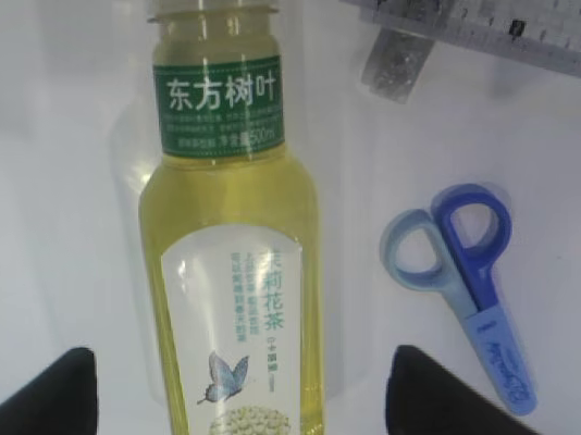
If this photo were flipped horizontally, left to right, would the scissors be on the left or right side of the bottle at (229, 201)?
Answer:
left
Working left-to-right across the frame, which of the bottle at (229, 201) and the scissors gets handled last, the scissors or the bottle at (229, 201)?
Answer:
the scissors
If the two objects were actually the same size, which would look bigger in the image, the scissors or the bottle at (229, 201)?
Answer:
the bottle
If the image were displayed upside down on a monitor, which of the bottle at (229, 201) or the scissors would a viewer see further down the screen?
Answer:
the bottle
